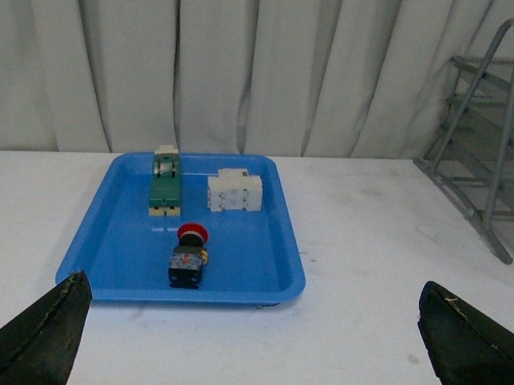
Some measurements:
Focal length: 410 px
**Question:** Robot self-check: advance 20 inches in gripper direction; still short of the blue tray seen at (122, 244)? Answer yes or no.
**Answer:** no

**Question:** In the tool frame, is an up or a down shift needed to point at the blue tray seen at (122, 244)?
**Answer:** In the tool frame, the vertical direction toward the blue tray seen at (122, 244) is down.

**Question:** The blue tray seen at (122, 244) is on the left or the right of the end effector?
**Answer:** The side of the gripper that the blue tray seen at (122, 244) is on is the left.

